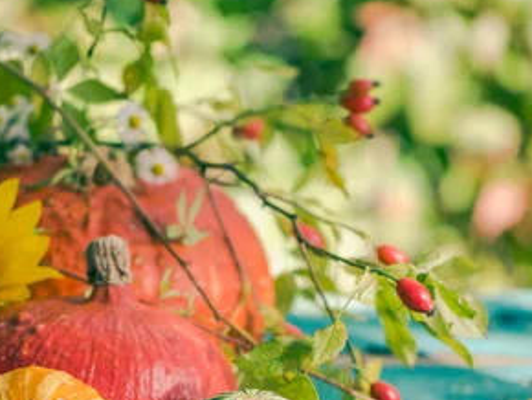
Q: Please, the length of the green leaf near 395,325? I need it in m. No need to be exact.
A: Around 0.04 metres long.
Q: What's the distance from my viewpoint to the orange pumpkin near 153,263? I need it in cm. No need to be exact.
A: That's 111 centimetres.
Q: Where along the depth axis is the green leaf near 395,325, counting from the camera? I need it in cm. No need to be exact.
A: 105 centimetres from the camera.
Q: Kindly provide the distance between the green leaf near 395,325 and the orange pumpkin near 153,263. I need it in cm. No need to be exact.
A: Looks like 14 centimetres.
